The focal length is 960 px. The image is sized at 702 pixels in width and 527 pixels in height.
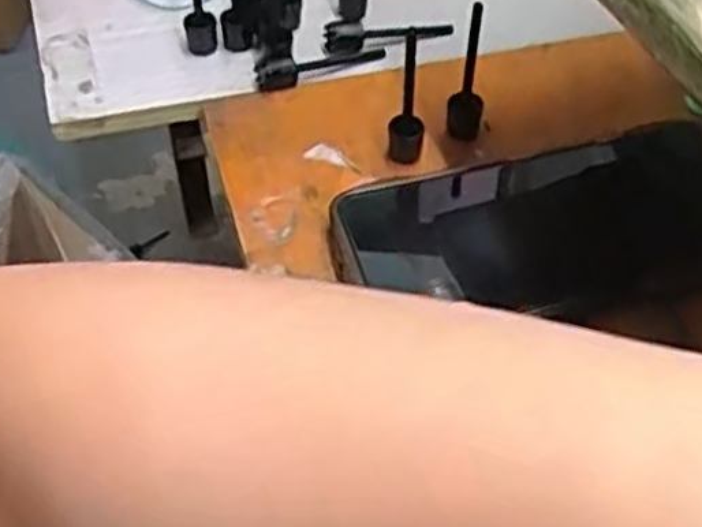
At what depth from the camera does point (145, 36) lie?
45.5 centimetres

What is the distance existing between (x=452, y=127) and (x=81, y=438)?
0.876 ft

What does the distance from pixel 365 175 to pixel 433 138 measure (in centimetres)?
3.3

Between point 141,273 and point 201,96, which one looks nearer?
point 141,273

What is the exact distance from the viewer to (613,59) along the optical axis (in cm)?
44.4

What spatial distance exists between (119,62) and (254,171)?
0.330ft

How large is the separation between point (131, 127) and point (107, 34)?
0.054m

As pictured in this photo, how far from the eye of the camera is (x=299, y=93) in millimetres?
425

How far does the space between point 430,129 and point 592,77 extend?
8.9 cm

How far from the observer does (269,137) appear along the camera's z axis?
1.335 feet

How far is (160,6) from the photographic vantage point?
1.535ft

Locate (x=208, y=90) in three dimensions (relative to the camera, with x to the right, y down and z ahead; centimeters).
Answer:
(-6.4, -7.7, 43.2)

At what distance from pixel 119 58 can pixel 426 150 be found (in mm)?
155

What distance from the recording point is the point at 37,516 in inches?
7.27

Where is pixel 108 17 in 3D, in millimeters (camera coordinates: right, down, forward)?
(-115, -117, 460)

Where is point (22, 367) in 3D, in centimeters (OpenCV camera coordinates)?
(-5.8, 1.9, 17.3)

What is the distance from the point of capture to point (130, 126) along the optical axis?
16.96 inches

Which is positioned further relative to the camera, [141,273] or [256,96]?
[256,96]

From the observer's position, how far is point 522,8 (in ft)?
1.675

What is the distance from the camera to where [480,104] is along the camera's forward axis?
1.320 ft
